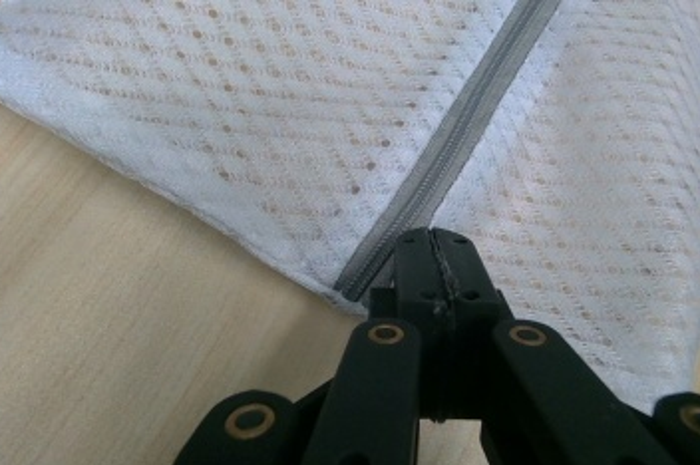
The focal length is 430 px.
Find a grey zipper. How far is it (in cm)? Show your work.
Position in the image: (418, 195)
Endpoints: (434, 137), (467, 158)
Size in pixels = √((467 - 434)² + (158 - 137)²) = 39 px
Real size ≈ 1.1 cm
Distance = focal length × real size / size in pixels = 430 × 1.1 / 39 = 12.1 cm
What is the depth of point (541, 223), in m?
0.125
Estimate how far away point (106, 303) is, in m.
0.101
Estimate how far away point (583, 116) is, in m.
0.136
